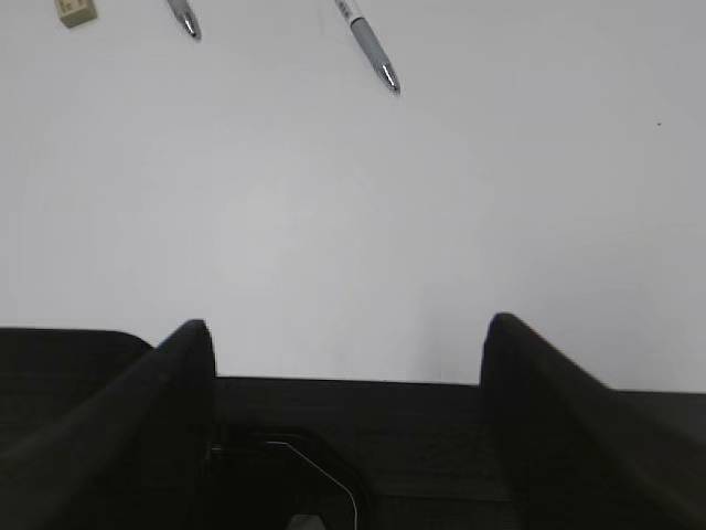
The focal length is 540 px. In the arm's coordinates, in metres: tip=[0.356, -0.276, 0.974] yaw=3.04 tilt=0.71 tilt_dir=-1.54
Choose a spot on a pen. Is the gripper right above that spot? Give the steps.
Pen: at (354, 17)
Spot straight below the gripper: (380, 381)
Error right in the image ≈ -0.011 m
Error up in the image ≈ 0.231 m
Image right, in the arm's axes = (cos(yaw), sin(yaw)) = (cos(3.04), sin(3.04)) = (-0.995, 0.101)
Image up, in the arm's axes = (-sin(yaw), cos(yaw)) = (-0.101, -0.995)
Move = error right × image right + error up × image up = -0.011 × (-0.995, 0.101) + 0.231 × (-0.101, -0.995) = (-0.012, -0.231) m
Target = tip + move = (0.356, -0.276) + (-0.012, -0.231) = (0.344, -0.507) m
Distance to move = √((-0.012)² + (-0.231)²) = 0.231 m
Lined up (within 0.02 m)? 0.231 ≥ 0.02, so no
